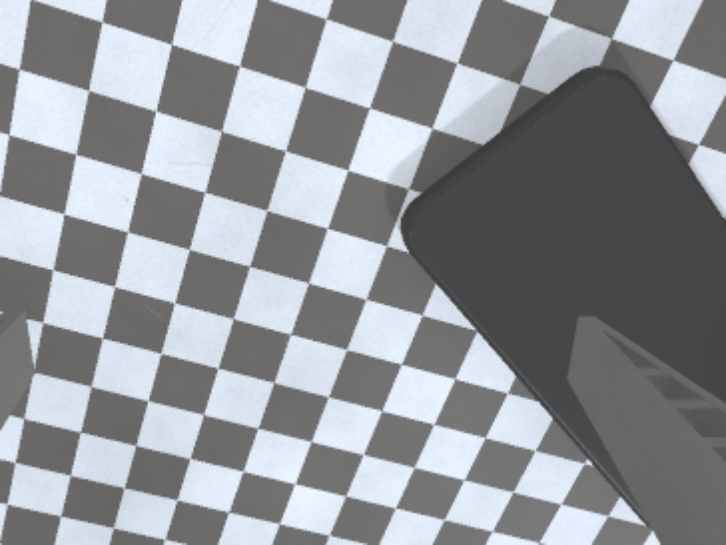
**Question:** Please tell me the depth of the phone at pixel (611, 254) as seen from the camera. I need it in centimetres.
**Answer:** 19.4 centimeters

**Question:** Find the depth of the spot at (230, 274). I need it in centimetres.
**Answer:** 19.6 centimeters

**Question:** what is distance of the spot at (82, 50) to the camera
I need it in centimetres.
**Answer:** 16.7 centimeters

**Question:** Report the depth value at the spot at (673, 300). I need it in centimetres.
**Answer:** 20.1 centimeters

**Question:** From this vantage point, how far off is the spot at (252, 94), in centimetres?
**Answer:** 17.5 centimeters

